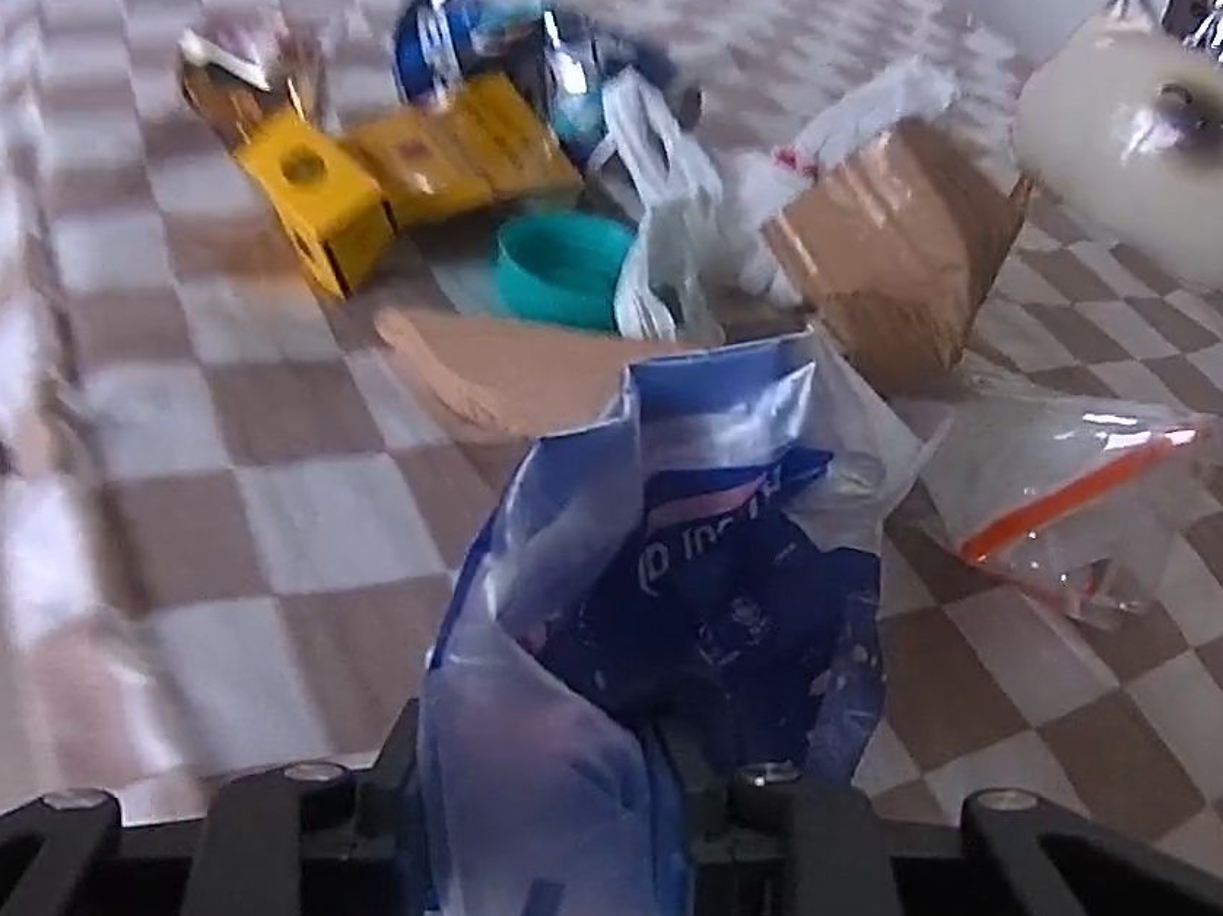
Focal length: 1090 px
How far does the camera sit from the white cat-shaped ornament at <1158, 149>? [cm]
around 45.1 centimeters
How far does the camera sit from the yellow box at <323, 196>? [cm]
around 28.8 centimeters
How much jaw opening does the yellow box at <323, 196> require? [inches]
around 1.1 inches
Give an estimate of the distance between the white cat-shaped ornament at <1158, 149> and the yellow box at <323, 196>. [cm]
around 40.1 centimeters
